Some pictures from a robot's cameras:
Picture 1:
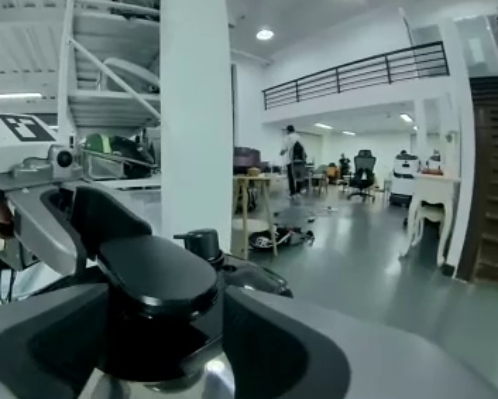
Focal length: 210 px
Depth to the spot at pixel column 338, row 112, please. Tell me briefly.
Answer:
Roughly 6.27 m from the viewpoint.
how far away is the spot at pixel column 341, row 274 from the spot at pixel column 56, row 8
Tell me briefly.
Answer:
~3.81 m
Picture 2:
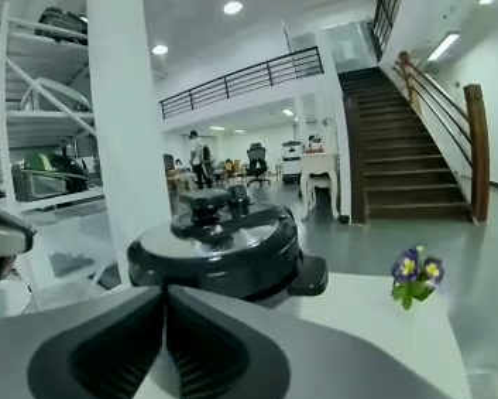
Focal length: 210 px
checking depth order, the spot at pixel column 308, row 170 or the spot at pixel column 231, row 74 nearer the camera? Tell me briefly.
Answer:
That's the spot at pixel column 308, row 170.
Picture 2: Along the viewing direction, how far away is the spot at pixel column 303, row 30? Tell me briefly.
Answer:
Looks like 5.85 m.
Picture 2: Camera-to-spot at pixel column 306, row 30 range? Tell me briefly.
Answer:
Depth: 5.83 m.
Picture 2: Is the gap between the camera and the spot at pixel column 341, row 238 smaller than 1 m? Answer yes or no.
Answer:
No.
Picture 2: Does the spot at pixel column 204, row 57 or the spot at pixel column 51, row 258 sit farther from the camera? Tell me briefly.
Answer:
I'd go with the spot at pixel column 204, row 57.
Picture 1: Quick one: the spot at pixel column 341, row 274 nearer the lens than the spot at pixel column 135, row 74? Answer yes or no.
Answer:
No.
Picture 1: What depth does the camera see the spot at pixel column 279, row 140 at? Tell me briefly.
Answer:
It's 8.46 m away.
